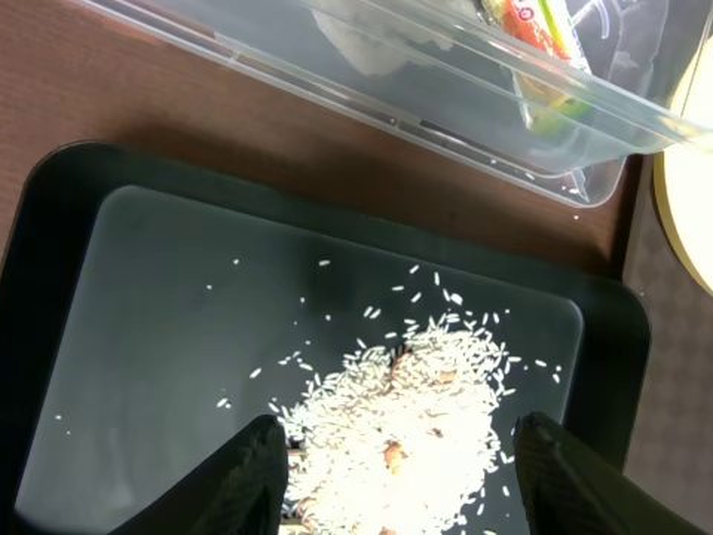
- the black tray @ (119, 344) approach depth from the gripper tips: 0.11 meters
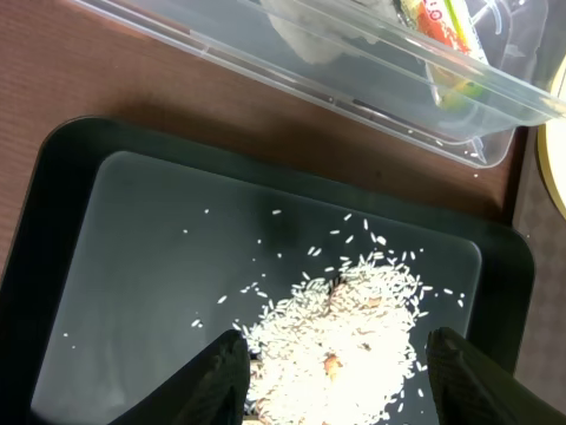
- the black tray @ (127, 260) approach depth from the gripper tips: 0.11 meters
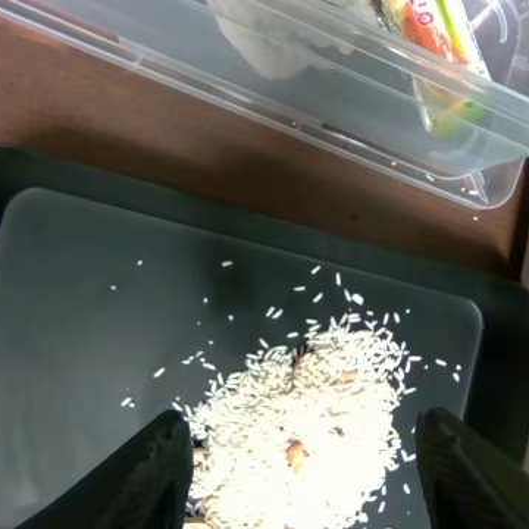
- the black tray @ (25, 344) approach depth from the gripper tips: 0.11 meters
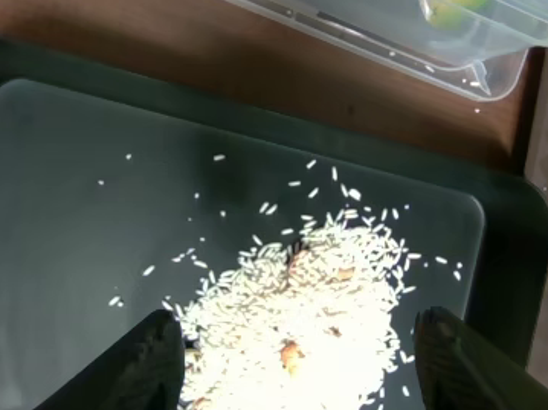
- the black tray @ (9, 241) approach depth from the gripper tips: 0.11 meters
